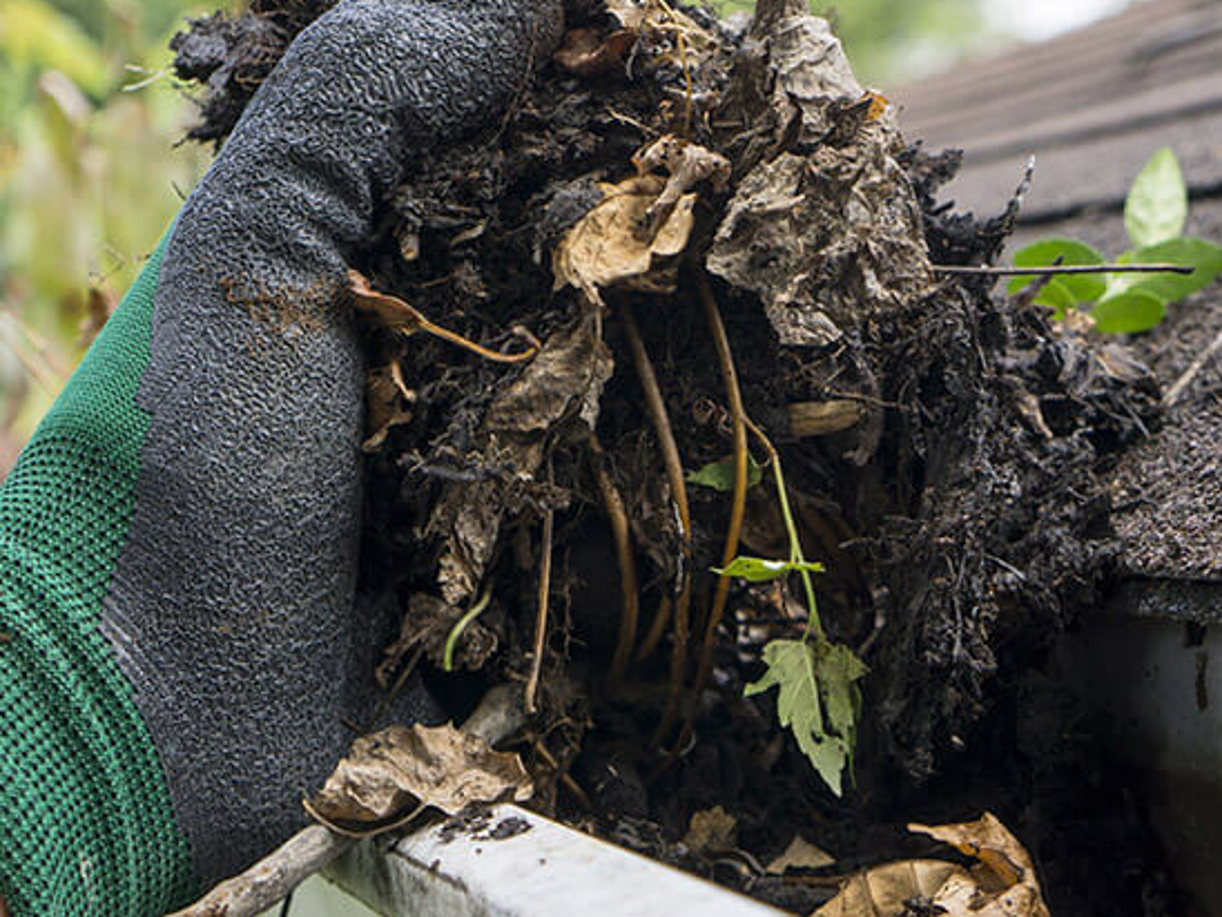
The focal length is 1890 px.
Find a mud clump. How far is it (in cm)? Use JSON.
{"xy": [716, 358], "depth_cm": 31.6}
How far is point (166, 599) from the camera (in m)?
0.301
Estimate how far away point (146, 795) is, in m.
0.296
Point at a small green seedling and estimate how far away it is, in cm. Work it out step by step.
Position in the image: (806, 659)
Endpoints: (765, 442), (837, 793)
Size in the image = √((837 - 765)² + (793 - 442)²) = 358 px
True size ≈ 5.8 cm
Distance = focal length · true size / size in the image = 1890 · 5.8 / 358 = 30.6 cm
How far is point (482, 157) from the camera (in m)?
0.325
